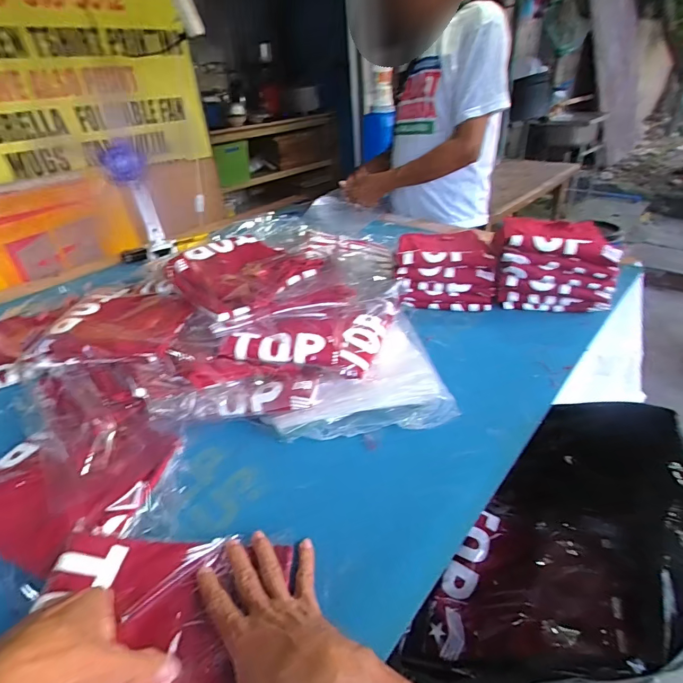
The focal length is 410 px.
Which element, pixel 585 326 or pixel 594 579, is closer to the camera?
pixel 594 579

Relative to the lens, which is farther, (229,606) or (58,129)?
(58,129)

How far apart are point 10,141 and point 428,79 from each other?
1142 mm

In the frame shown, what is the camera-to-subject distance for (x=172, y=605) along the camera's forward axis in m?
0.386

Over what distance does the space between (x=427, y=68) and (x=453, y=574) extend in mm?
1226

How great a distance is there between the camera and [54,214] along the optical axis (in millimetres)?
1208

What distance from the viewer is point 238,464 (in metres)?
0.552

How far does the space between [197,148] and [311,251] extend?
809 millimetres

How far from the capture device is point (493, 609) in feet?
1.823

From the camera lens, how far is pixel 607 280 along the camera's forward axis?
729 mm

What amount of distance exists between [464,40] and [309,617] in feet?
4.202

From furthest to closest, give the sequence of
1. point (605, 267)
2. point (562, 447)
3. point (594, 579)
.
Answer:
point (605, 267)
point (562, 447)
point (594, 579)

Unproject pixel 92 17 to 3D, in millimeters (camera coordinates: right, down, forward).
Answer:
(-692, -900, 1149)

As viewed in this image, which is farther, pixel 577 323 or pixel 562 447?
pixel 577 323

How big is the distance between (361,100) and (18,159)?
5.280 feet

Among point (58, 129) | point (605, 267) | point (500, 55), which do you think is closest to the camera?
point (605, 267)

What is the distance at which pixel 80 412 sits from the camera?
22.30 inches

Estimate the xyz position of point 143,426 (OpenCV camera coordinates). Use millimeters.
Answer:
(-262, 112, 549)

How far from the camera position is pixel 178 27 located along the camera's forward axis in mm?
1165

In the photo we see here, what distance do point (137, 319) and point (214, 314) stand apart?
0.157 m

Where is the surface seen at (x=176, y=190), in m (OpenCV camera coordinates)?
(-0.540, -0.496, 1.356)

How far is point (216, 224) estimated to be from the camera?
1.500 metres

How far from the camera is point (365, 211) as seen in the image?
4.640 feet
